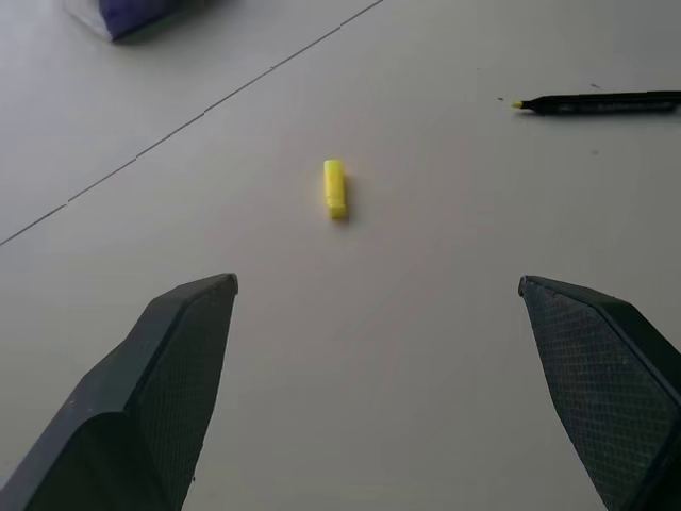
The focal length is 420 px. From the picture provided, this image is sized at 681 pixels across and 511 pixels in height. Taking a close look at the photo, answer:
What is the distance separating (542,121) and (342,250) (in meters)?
0.149

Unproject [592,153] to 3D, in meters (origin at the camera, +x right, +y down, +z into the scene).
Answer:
(0.142, -0.058, 0.233)

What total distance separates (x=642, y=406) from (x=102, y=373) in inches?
3.17

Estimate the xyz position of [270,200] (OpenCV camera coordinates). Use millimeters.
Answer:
(-35, -29, 211)

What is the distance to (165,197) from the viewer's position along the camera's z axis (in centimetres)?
21.0

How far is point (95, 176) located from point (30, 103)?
0.073m

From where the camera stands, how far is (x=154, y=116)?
237 millimetres

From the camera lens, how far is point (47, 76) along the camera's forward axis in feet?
0.822

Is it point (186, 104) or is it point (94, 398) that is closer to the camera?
point (94, 398)

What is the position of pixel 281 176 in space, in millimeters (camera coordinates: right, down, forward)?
(-31, -43, 219)

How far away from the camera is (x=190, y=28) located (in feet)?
0.914

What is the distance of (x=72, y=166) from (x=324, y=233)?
0.139 meters

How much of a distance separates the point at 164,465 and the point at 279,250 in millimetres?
138

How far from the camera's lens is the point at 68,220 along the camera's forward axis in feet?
0.663

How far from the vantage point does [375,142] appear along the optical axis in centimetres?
23.3

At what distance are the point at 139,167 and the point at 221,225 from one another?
60 mm

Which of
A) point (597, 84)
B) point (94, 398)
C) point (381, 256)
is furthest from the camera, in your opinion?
point (597, 84)

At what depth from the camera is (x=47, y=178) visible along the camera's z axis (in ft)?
0.701

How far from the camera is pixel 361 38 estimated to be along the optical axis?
0.906 feet

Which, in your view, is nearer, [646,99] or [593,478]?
[593,478]

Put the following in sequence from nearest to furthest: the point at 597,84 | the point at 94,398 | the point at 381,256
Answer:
1. the point at 94,398
2. the point at 381,256
3. the point at 597,84

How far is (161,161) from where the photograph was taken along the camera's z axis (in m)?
0.221

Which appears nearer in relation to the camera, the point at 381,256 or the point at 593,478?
the point at 593,478
